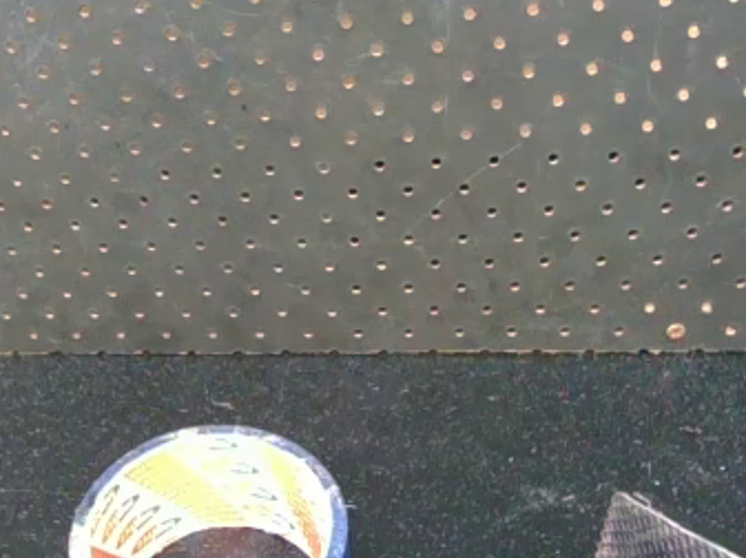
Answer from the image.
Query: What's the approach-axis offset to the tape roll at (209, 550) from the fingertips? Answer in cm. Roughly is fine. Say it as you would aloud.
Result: Thirteen centimetres.
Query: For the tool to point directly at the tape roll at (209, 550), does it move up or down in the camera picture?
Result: Down.
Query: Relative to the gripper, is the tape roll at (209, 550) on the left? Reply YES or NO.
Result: YES.
